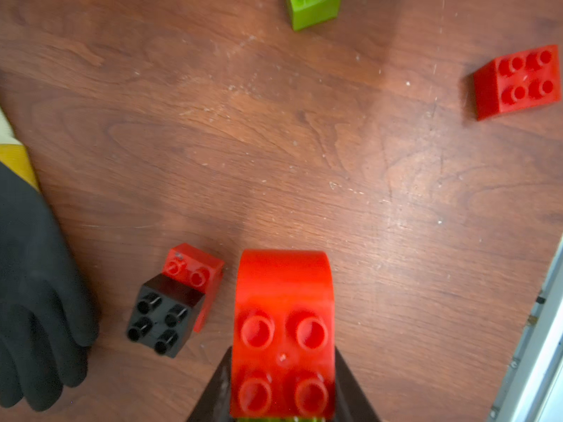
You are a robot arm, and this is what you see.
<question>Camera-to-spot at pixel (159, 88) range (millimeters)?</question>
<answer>182</answer>
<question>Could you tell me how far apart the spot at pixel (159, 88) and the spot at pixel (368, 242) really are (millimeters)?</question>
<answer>194</answer>
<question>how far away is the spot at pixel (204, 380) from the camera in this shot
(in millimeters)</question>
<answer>196</answer>
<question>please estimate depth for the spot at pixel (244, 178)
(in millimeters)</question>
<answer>183</answer>
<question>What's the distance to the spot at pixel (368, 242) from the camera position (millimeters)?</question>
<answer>181</answer>
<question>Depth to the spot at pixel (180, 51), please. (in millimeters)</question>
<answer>179</answer>
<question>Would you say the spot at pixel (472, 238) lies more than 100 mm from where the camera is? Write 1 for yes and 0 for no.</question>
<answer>1</answer>
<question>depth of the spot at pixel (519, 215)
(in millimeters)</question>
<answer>172</answer>
